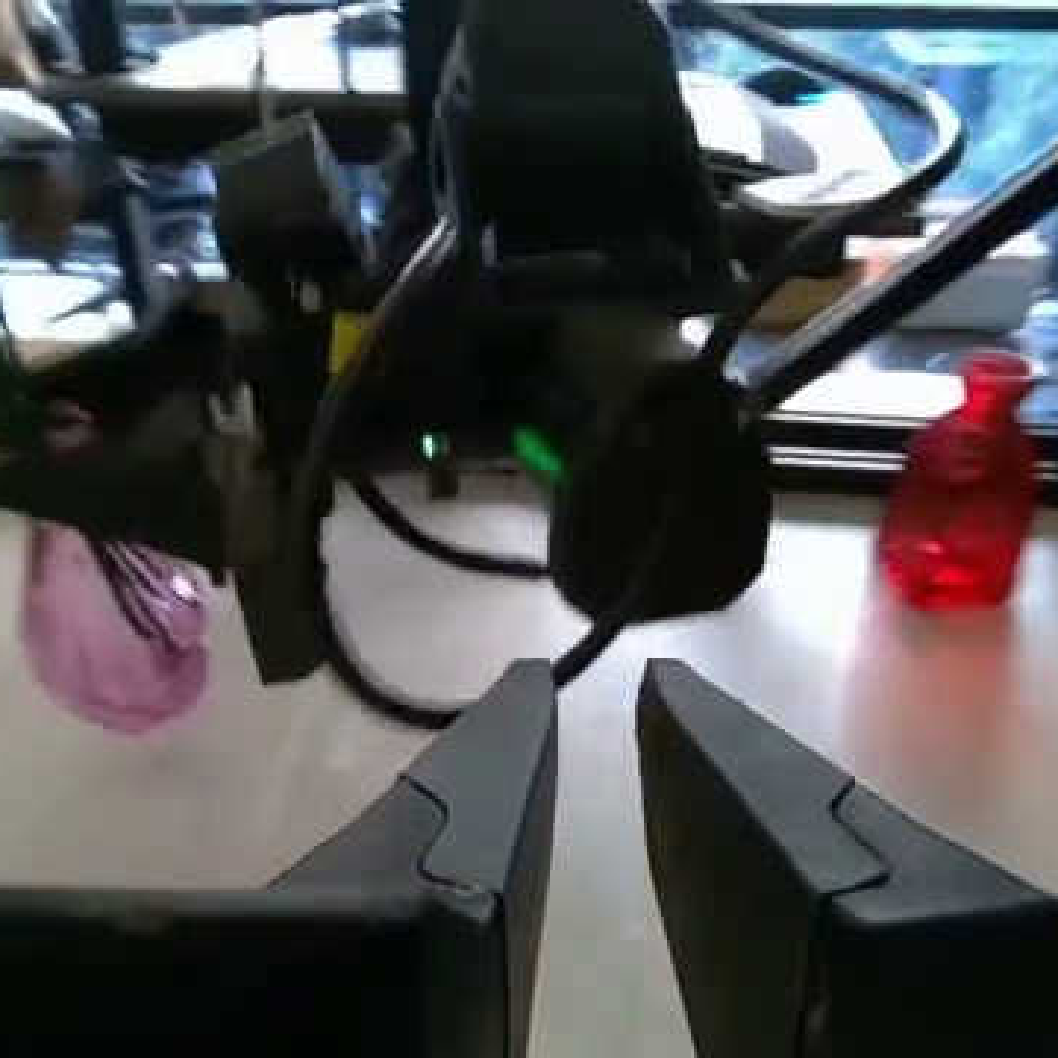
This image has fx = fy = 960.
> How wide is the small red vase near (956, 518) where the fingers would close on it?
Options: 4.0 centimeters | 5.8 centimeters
5.8 centimeters
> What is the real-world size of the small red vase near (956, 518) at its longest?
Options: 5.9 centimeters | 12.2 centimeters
12.2 centimeters
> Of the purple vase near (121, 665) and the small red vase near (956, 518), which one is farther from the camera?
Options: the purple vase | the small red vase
the small red vase
